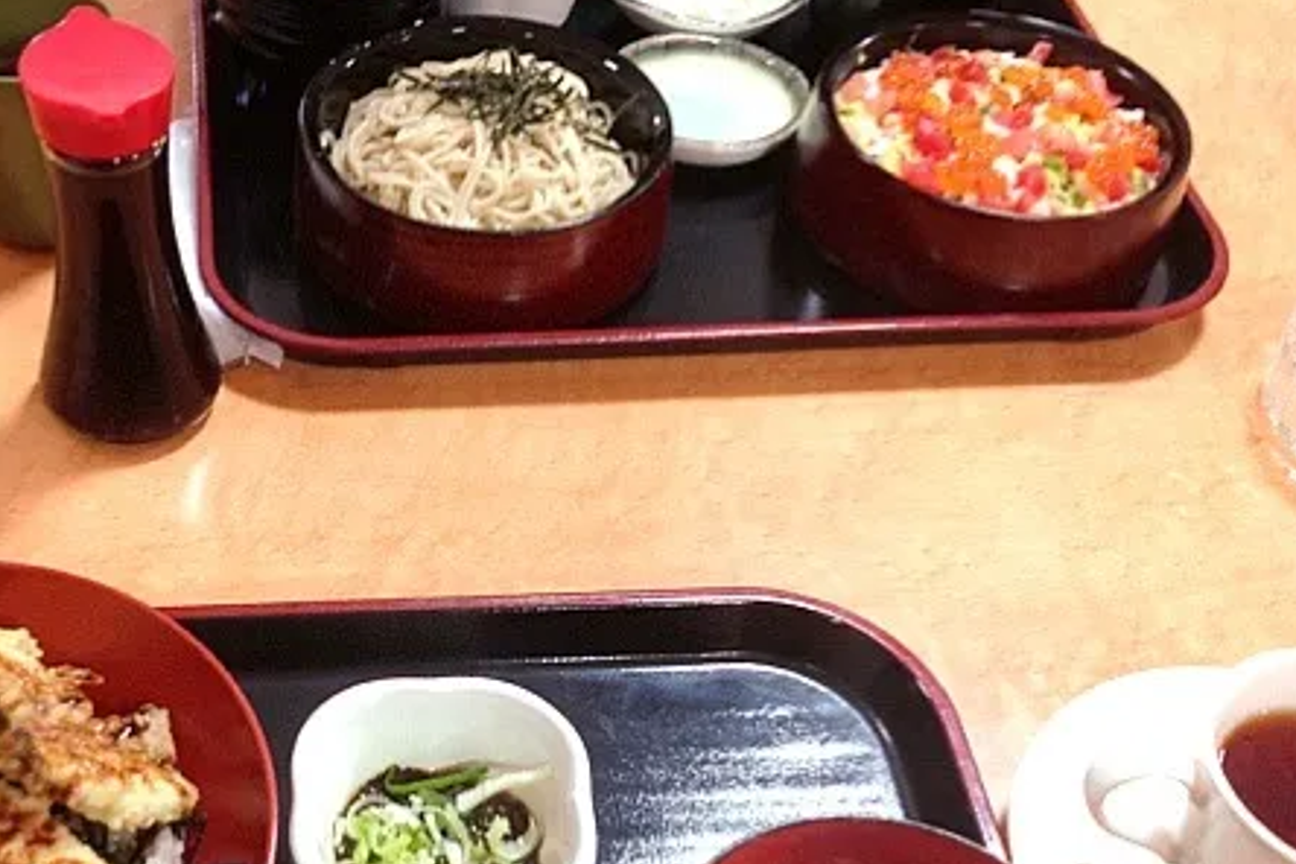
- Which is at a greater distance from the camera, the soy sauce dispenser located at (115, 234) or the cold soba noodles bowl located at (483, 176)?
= cold soba noodles bowl
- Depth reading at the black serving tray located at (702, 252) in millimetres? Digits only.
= 942
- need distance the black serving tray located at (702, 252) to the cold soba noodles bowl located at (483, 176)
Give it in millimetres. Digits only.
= 85
